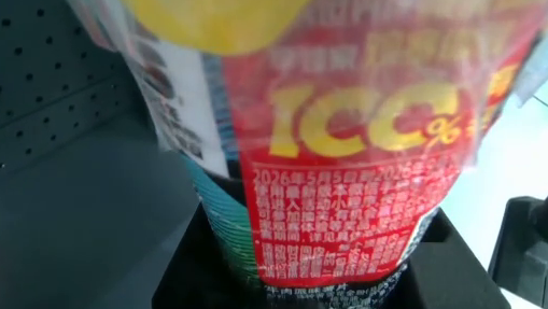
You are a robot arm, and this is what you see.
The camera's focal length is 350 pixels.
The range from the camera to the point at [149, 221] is 29.8 cm.
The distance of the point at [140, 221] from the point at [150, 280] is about 5.3 cm.
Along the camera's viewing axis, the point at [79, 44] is 30.3 cm out.
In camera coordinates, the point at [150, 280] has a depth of 26.4 cm.
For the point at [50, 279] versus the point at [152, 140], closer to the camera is the point at [50, 279].
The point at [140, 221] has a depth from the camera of 29.6 cm.
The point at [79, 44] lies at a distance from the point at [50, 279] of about 19.0 cm.
